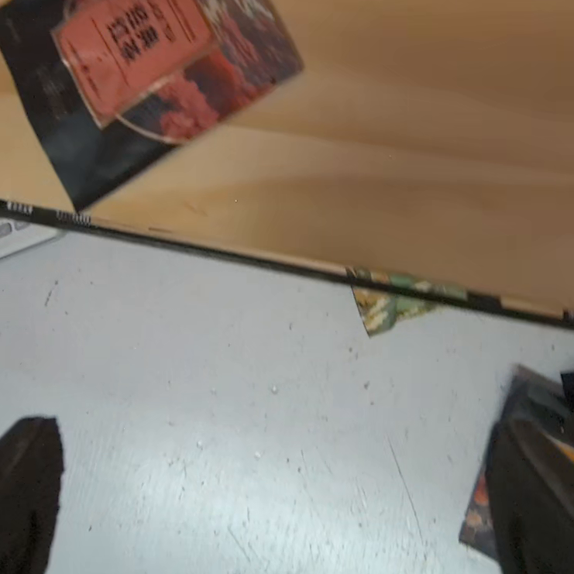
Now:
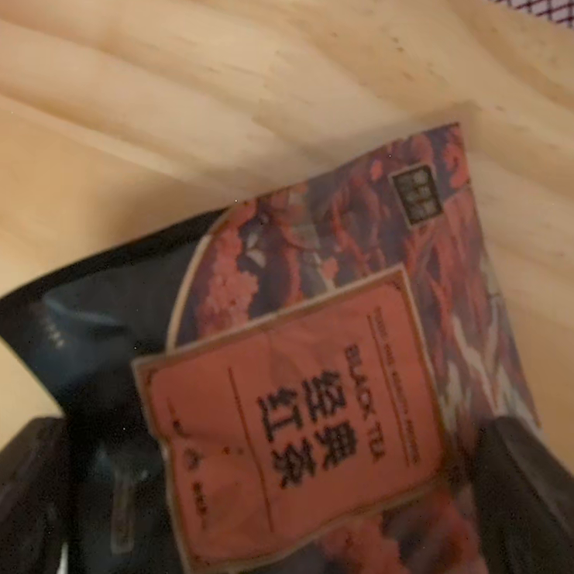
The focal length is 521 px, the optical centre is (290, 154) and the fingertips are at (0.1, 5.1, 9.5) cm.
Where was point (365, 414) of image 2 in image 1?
[159, 20]
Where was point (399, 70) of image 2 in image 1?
out of view
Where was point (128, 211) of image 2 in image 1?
out of view
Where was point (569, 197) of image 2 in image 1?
out of view
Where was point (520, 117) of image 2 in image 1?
out of view
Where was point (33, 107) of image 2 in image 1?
out of view
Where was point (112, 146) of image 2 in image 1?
out of view
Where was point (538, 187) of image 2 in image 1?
out of view
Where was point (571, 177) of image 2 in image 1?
out of view
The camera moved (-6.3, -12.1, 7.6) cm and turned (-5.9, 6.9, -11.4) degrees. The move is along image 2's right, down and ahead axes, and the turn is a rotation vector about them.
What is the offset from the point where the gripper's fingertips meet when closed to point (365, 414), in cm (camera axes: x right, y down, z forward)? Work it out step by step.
In image 1: (159, 20)
Lens distortion: small
Without the rotation = (159, 20) rotated by (5.9, -6.9, 11.4) degrees = (121, -77)
Disparity in y = -77 - 414 = -491 px
Pixels from centre = -77 - 154 = -231 px
Depth = (focal length × move down - pixels from centre × move ahead) / disparity = (521 × (-12.1) - (-231) × 7.6) / (-491) = (-6304.1 - (-1755.6)) / (-491) = -4548.5 / (-491) = 9.3 cm
Right of the camera ≈ 1.3 cm
Down from the camera ≈ 4.3 cm
From the fingertips = (right, down, depth) - fingertips = (1.3, 4.3, 9.3) - (0.1, 5.1, 9.5) = (1.2, -0.8, -0.2) cm
Between the fingers? yes
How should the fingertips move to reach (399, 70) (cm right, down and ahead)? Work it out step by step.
In image 1: out of view, so can't triangulate
Depth ≈ 11.0 cm
Right of the camera = (x - centre x) × depth / focal length = (399 - 290) × 11.0 / 521 = 2.3 cm
Down from the camera = (y - centre y) × depth / focal length = (70 - 154) × 11.0 / 521 = -1.8 cm
From the fingertips = (right, down, depth) - fingertips = (2.3, -1.8, 11.0) - (0.1, 5.1, 9.5) = (2.2, -6.9, 1.5) cm
Between the fingers? no
